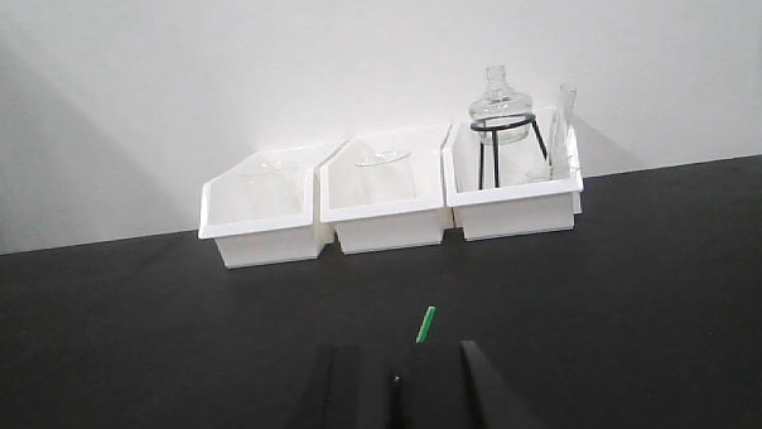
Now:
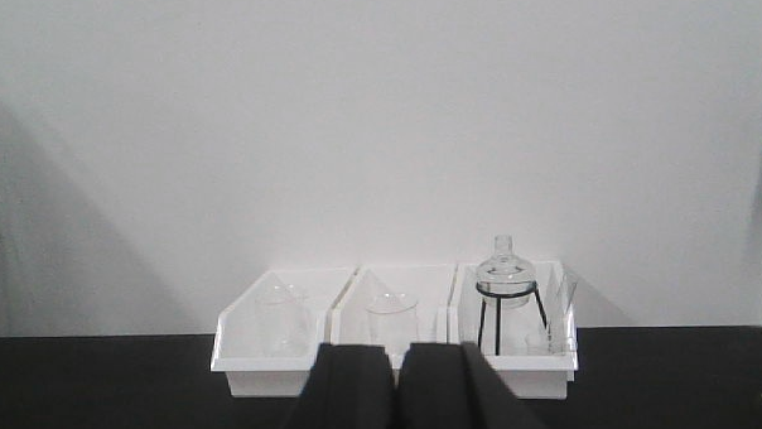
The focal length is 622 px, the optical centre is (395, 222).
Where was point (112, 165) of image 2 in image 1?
[81, 56]
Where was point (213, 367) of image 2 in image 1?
[202, 235]
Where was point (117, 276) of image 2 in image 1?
[102, 178]
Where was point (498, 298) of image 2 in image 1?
[494, 131]
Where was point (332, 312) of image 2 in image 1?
[320, 169]
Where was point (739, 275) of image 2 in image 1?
[755, 98]
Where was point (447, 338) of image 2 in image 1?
[442, 181]
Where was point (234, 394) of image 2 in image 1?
[227, 265]
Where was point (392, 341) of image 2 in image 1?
[385, 190]
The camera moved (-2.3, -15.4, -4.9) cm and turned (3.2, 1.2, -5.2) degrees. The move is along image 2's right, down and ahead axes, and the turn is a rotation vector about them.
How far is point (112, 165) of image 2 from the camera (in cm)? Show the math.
In image 1: (81, 56)
Lens distortion: small
Without the rotation = (81, 56) rotated by (-3.2, -1.2, 5.2) degrees = (84, 63)
Disparity in y = 63 - 165 = -102 px
Pixels from centre = 63 - 222 = -159 px
Depth = (focal length * move down - pixels from centre * move ahead) / disparity = (622 * (-15.4) - (-159) * (-4.9)) / (-102) = (-9578.8 - 779.1) / (-102) = -10357.9 / (-102) = 101.5 cm
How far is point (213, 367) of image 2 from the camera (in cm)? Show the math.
In image 1: (202, 235)
Lens distortion: small
Without the rotation = (202, 235) rotated by (-3.2, -1.2, 5.2) degrees = (185, 252)
Disparity in y = 252 - 367 = -115 px
Pixels from centre = 252 - 222 = 30 px
Depth = (focal length * move down - pixels from centre * move ahead) / disparity = (622 * (-15.4) - 30 * (-4.9)) / (-115) = (-9578.8 - (-147)) / (-115) = -9431.8 / (-115) = 82.0 cm
